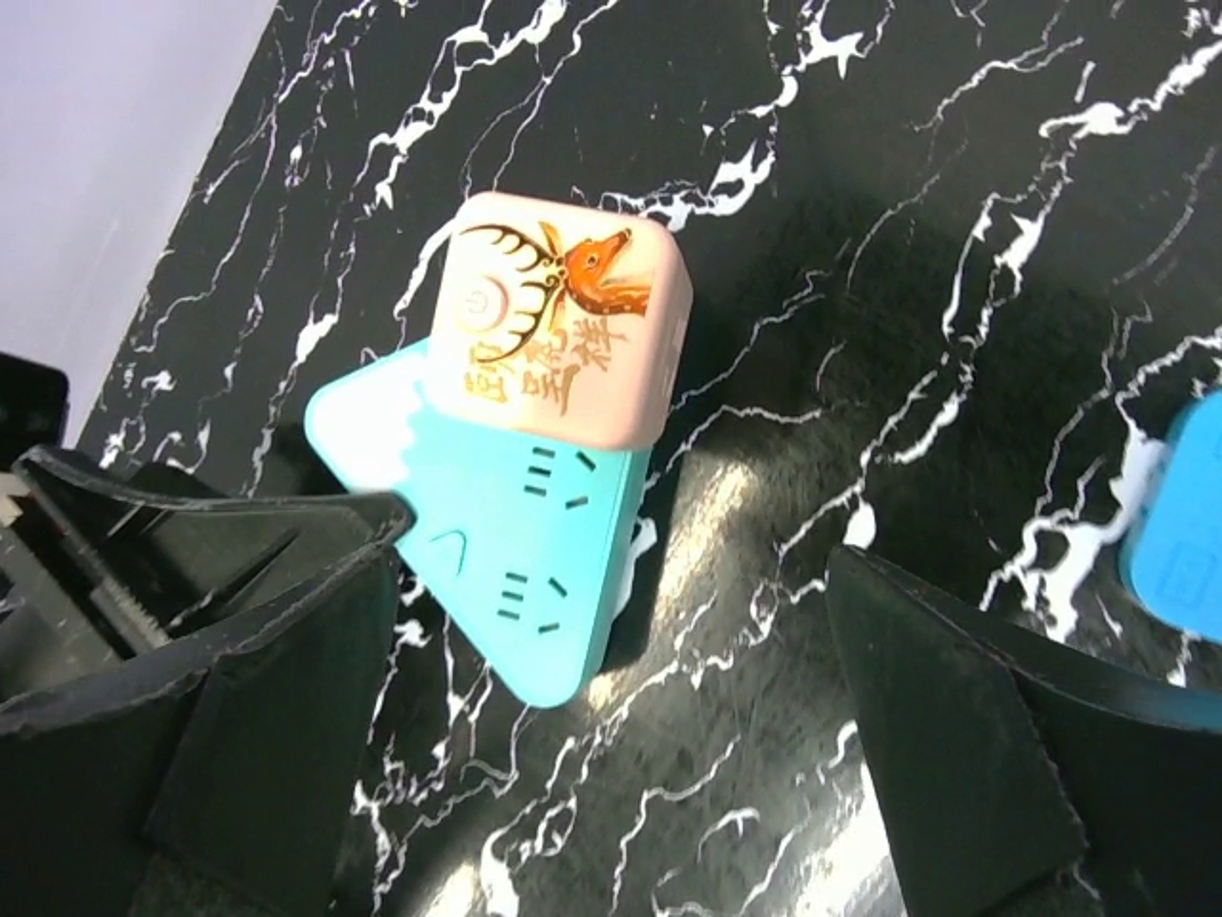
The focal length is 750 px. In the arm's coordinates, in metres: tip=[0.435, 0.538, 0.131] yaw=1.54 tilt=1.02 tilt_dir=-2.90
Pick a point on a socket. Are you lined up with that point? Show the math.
Socket: pixel (520, 539)
Going straight down, the gripper lands at: (746, 552)
Error right in the picture ≈ -0.065 m
Error up in the picture ≈ 0.005 m
Picture right, in the arm's axes = (cos(yaw), sin(yaw)) = (cos(1.54), sin(1.54)) = (0.031, 1.000)
Picture up, in the arm's axes = (-sin(yaw), cos(yaw)) = (-1.000, 0.031)
Move = error right · picture right + error up · picture up = -0.065 · (0.031, 1.000) + 0.005 · (-1.000, 0.031) = (-0.007, -0.065) m
Goal = tip + move = (0.435, 0.538) + (-0.007, -0.065) = (0.428, 0.473) m
Distance to move = √((-0.007)² + (-0.065)²) = 0.065 m
Lined up (within 0.02 m)? 0.065 ≥ 0.02, so no
